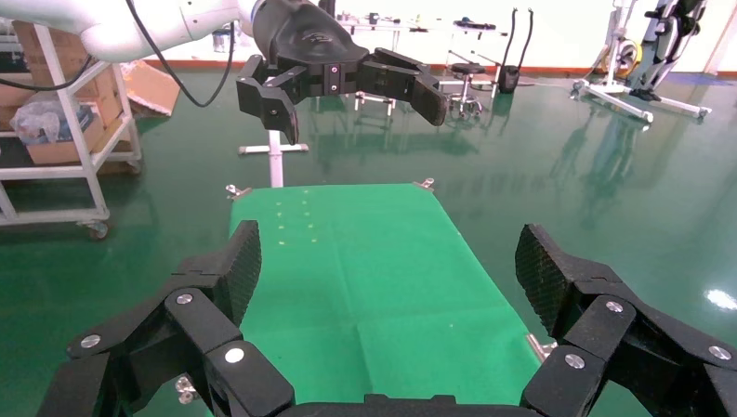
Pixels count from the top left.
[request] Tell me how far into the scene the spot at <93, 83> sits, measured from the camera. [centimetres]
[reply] Roughly 185.0cm
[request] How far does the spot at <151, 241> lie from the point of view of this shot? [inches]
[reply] Roughly 68.0in
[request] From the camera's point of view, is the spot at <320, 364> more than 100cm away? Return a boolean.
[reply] False
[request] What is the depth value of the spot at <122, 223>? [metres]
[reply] Roughly 1.833m
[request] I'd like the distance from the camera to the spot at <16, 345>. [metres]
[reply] Roughly 1.271m
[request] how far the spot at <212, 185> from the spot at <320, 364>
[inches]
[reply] Roughly 63.8in
